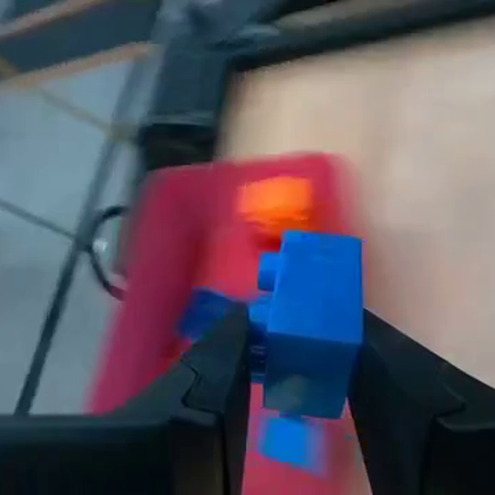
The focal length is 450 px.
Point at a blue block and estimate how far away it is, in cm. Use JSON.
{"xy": [316, 304], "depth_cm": 9.1}
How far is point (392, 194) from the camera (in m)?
0.271
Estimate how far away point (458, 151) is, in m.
0.263
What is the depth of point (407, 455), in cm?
6.7
